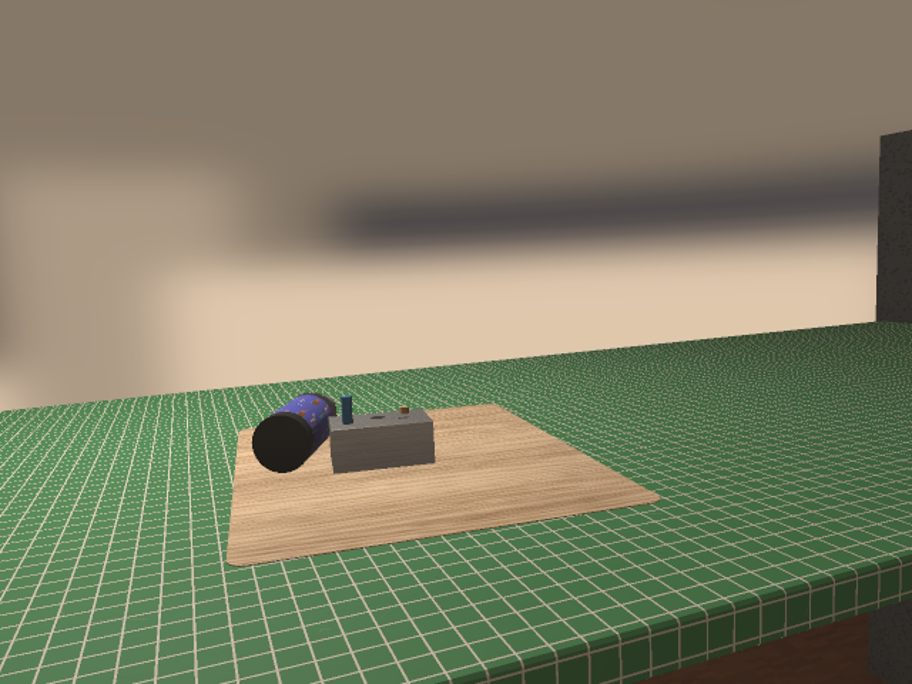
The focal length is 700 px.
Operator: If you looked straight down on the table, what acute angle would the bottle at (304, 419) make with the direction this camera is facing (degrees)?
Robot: Roughly 4°.
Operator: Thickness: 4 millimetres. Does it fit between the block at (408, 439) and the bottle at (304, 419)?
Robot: Yes.
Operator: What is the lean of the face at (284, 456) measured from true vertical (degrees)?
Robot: Roughly 0°.
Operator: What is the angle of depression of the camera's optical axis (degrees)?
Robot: Roughly 7°.
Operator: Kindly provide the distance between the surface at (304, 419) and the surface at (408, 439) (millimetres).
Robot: Roughly 101 millimetres.
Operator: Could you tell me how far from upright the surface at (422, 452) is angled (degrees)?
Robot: Roughly 0°.
